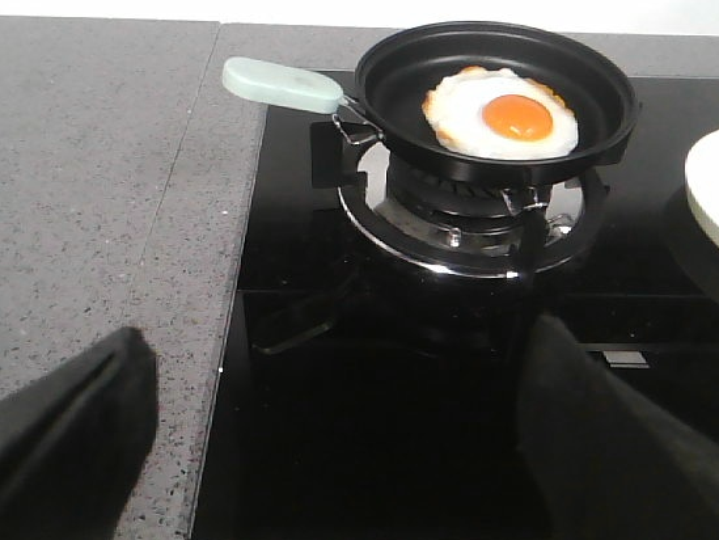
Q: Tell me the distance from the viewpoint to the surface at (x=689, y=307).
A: The depth is 373 mm.
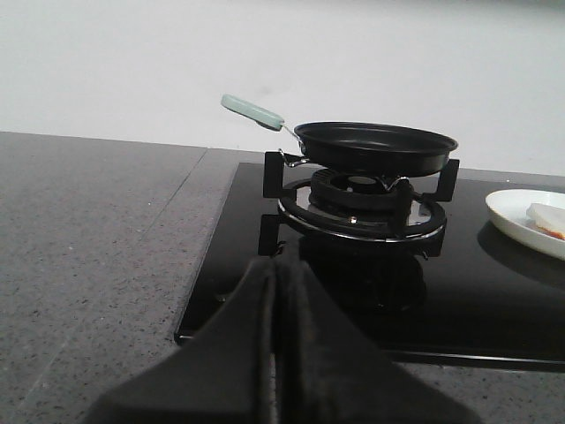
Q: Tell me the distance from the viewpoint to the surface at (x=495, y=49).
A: The depth is 690 mm.
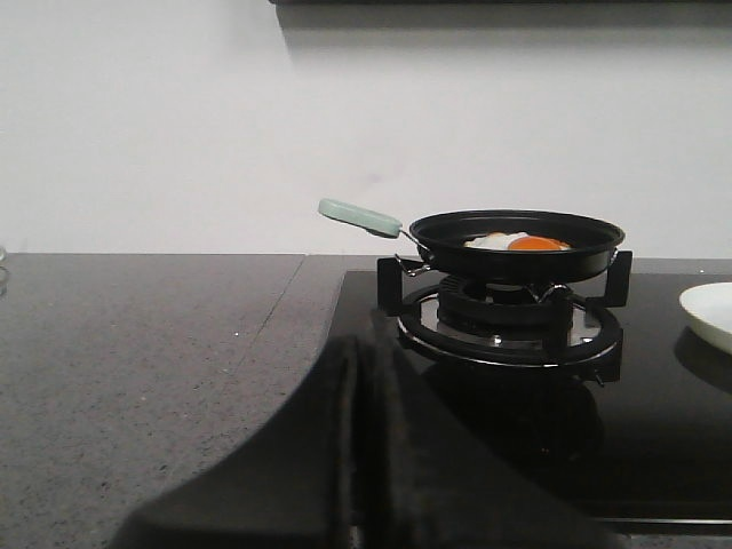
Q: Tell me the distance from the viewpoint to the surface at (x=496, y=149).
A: The depth is 720 mm.
